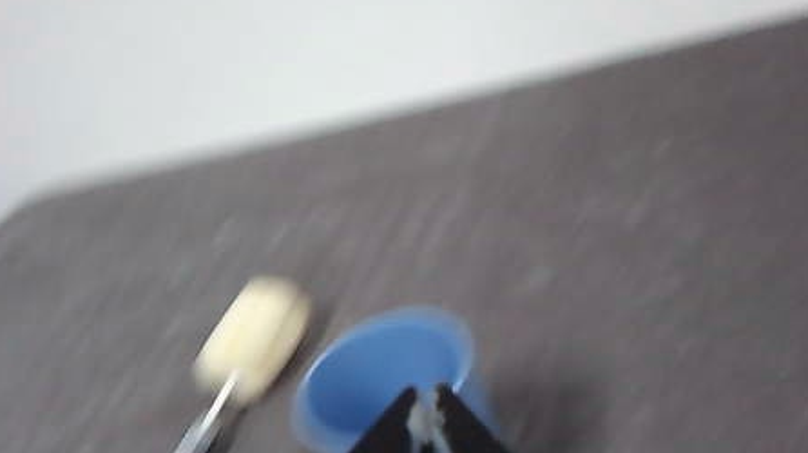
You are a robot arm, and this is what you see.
From the camera's view, does putting your hand on the left side of the cup at pixel <381, 377> and pushing move the cup at pixel <381, 377> toward the brush at pixel <225, 394>?
[A] yes
[B] no
=> [B]
For a vector drawn from the cup at pixel <381, 377> to the brush at pixel <225, 394> in image coordinates, does its horizontal component point right or left?
[A] left
[B] right
=> [A]
